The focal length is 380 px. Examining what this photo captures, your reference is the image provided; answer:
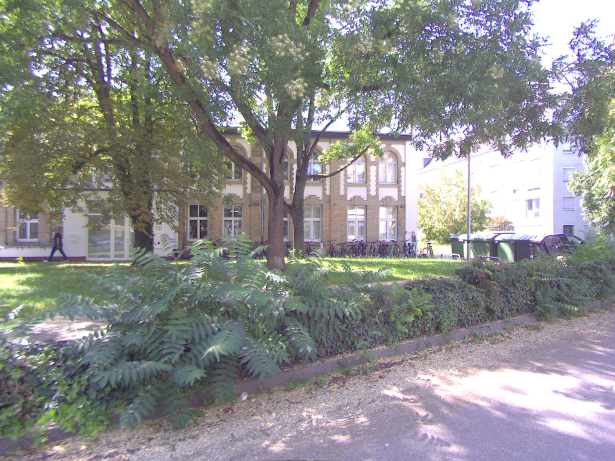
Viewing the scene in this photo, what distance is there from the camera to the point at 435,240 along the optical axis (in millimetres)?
39330

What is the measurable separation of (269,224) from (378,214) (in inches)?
603

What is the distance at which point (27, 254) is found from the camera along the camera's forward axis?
65.8 feet

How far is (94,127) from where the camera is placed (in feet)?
36.3

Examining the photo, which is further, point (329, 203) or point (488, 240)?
point (329, 203)

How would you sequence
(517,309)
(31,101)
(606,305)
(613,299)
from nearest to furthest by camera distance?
(31,101), (517,309), (606,305), (613,299)

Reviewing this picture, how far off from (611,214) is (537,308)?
2725 centimetres

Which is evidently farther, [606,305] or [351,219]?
[351,219]

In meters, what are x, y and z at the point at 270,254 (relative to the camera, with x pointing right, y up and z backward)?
(-1.06, -0.67, -10.94)

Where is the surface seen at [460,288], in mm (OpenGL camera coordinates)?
(2193, -796, -5432)

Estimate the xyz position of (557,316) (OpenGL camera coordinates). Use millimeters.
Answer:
(4326, -1427, -6596)

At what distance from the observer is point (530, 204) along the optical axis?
4522 centimetres

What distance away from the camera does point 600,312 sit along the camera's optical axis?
690 cm

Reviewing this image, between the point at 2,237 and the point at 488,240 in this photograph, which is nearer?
the point at 488,240

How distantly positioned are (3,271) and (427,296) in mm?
12942

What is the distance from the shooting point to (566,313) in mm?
6734

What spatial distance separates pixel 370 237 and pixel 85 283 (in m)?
18.5

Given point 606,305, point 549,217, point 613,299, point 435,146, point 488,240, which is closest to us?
point 606,305

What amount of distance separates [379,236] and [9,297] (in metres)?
20.8

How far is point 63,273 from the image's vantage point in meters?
11.0

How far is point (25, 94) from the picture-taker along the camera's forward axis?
3719mm

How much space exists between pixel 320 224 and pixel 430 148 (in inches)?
560

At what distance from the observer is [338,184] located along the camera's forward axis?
79.8 feet
